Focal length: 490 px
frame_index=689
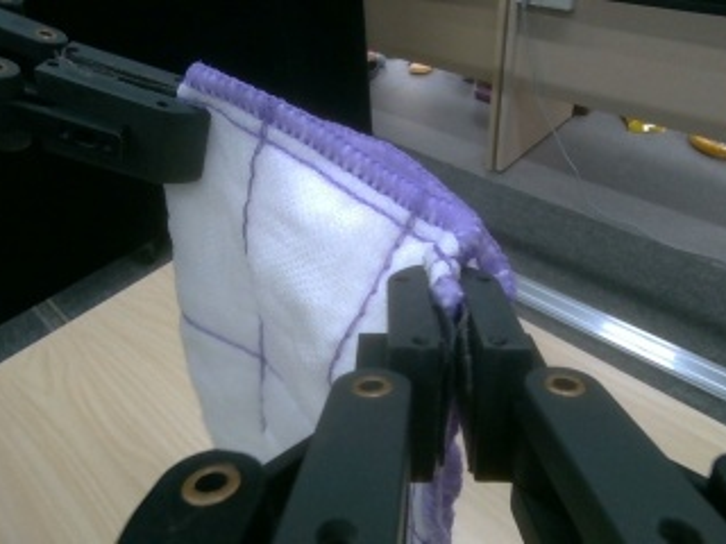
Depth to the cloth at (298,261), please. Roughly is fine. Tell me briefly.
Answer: 5 inches from the camera.
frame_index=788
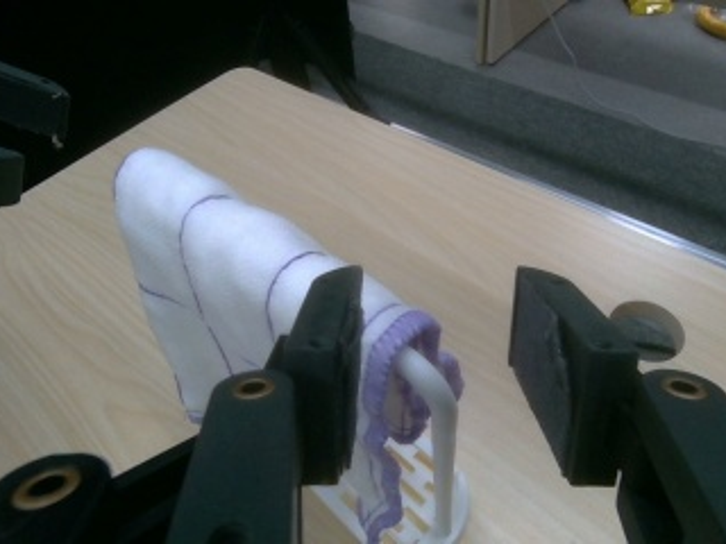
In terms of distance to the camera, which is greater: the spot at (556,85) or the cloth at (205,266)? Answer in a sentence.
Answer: That's the spot at (556,85).
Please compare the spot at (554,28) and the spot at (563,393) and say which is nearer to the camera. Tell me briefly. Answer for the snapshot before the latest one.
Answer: the spot at (563,393)
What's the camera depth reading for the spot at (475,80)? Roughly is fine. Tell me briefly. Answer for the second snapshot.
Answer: Around 64 inches.
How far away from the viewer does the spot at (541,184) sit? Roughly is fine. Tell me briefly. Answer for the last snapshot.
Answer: Looks like 51 inches.
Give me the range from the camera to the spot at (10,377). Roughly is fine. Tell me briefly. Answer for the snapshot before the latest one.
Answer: Estimated at 20 inches.
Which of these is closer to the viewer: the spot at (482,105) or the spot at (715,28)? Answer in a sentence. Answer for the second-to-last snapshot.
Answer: That would be the spot at (715,28).
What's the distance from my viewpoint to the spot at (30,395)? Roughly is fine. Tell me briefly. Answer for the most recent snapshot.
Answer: Looks like 14 inches.
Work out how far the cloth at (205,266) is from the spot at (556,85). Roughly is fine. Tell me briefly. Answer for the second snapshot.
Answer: About 66 inches apart.
